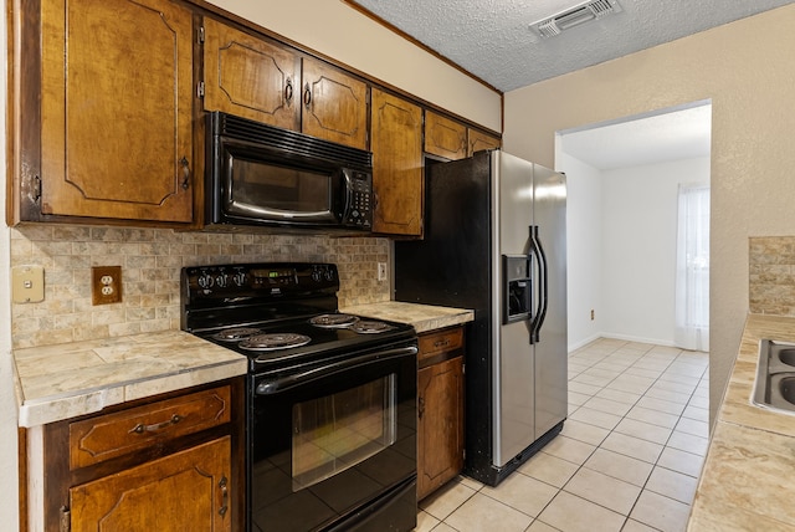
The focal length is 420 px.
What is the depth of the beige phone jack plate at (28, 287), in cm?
138.9
